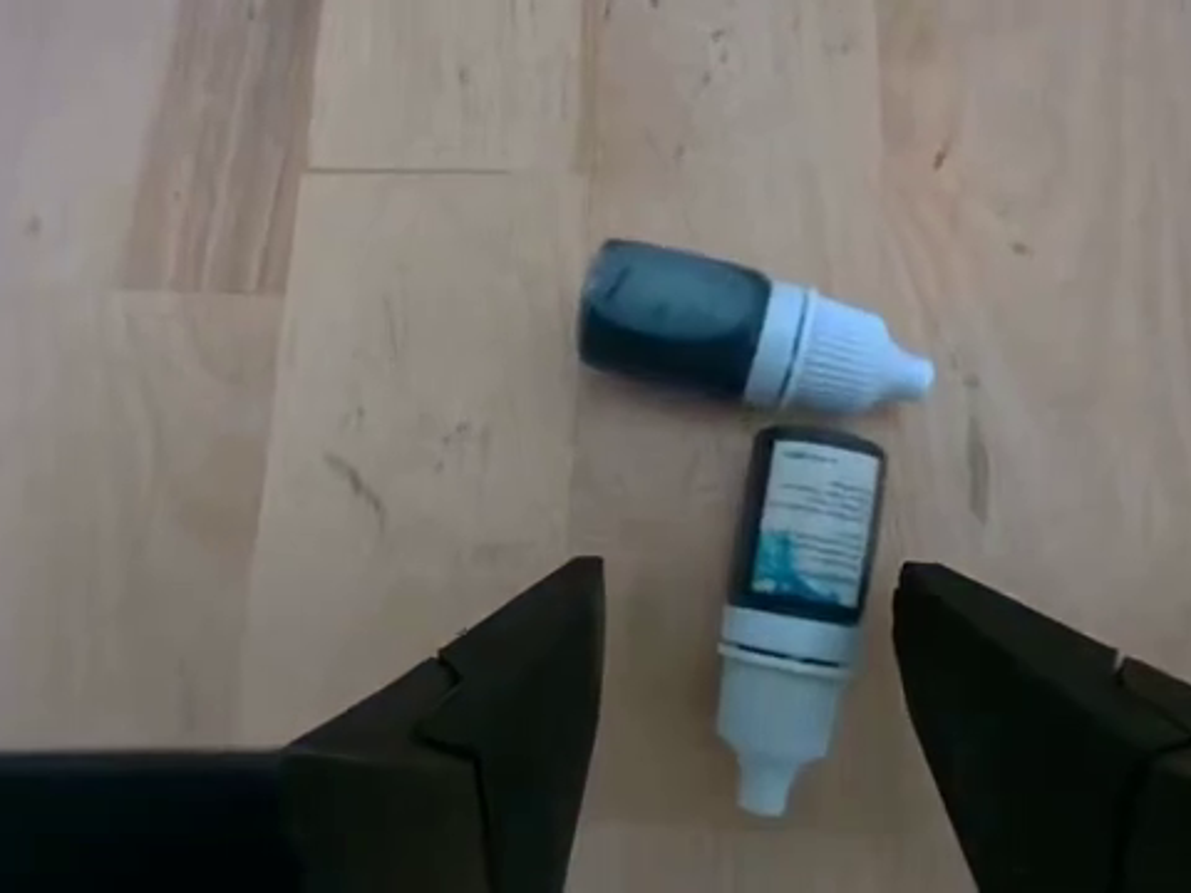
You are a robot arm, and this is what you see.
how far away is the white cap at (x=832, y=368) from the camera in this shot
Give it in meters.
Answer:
roughly 0.109 meters
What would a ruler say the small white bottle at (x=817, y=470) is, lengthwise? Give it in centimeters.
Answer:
roughly 5.1 centimeters
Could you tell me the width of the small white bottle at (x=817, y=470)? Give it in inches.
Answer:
roughly 0.7 inches
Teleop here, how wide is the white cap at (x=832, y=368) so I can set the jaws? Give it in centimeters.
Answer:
roughly 1.5 centimeters
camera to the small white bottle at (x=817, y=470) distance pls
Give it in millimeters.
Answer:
roughly 103 millimeters
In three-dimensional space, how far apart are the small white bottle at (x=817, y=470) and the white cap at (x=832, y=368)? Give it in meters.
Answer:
roughly 0.015 meters
